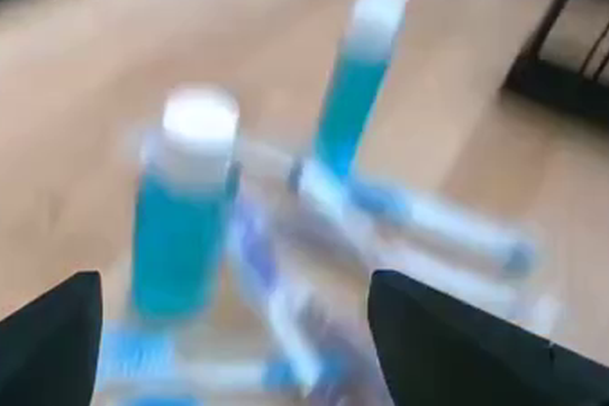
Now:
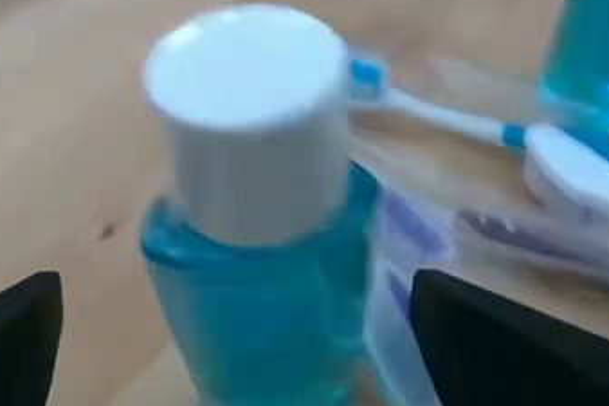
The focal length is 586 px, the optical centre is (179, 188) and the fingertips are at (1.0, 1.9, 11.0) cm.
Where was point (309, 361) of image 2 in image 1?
[197, 270]
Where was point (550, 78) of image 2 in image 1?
[318, 136]
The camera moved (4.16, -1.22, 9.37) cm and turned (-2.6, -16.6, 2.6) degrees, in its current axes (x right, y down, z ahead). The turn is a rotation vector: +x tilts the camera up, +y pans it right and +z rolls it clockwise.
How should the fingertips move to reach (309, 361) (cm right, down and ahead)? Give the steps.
Same point in image 1: (197, 270)
Lens distortion: small
Without the rotation = (197, 270) rotated by (2.6, 16.6, -2.6) degrees = (376, 242)
Disparity in y = 242 - 361 = -119 px
Pixels from centre = 242 - 188 = 54 px
Depth = (focal length · move down - pixels from centre · move ahead) / disparity = (586 · (-1.22) - 54 · 9.37) / (-119) = (-714.92 - 505.98) / (-119) = -1220.9 / (-119) = 10.3 cm
Right of the camera = (x - centre x) · depth / focal length = (309 - 179) · 10.3 / 586 = 2.3 cm
Down from the camera = (y - centre y) · depth / focal length = (361 - 188) · 10.3 / 586 = 3.0 cm
From the fingertips = (right, down, depth) - fingertips = (2.3, 3.0, 10.3) - (1.0, 1.9, 11.0) = (1.3, 1.1, -0.7) cm
Between the fingers? yes
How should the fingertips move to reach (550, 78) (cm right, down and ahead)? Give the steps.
Same point in image 1: (318, 136)
Lens distortion: small, but the point shifts too little to triangulate reliably
Depth ≈ 16.9 cm
Right of the camera = (x - centre x) · depth / focal length = (550 - 179) · 16.9 / 586 = 10.7 cm
Down from the camera = (y - centre y) · depth / focal length = (78 - 188) · 16.9 / 586 = -3.2 cm
From the fingertips = (right, down, depth) - fingertips = (10.7, -3.2, 16.9) - (1.0, 1.9, 11.0) = (9.7, -5.1, 5.9) cm
Between the fingers? no
